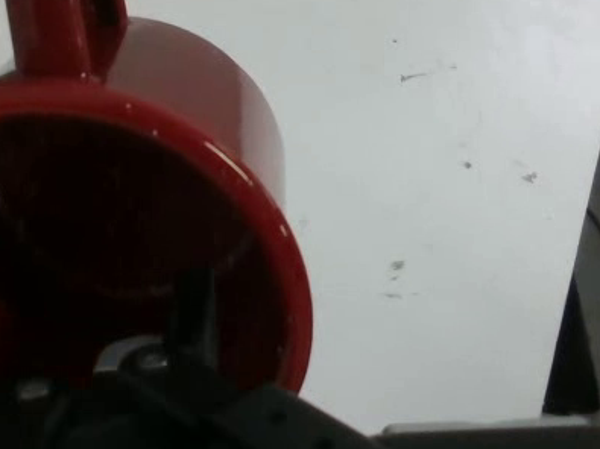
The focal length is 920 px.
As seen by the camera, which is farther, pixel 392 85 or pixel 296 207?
pixel 392 85

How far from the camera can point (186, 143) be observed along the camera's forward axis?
15.9cm

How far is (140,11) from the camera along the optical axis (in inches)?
20.67

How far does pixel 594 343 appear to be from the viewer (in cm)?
130.2

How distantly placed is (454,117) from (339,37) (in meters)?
0.091

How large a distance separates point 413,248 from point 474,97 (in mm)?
137

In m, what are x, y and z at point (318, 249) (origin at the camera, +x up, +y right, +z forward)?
(-0.014, 0.010, 0.501)

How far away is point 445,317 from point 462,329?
0.038 ft

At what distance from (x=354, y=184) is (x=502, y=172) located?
0.112 m

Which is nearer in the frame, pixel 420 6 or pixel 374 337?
pixel 374 337

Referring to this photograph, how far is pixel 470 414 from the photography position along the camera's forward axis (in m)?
0.497

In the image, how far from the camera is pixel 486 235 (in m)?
0.559

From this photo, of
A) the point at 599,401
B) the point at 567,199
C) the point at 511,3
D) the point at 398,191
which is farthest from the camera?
the point at 599,401

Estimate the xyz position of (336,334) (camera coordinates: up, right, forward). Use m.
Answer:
(-0.057, 0.019, 0.483)

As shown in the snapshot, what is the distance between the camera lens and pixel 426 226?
54.2cm

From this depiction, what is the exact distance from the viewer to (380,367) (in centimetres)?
48.6

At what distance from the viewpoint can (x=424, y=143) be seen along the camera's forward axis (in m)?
0.573

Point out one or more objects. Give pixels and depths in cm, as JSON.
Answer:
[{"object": "red mug", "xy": [126, 156], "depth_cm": 23.0}]
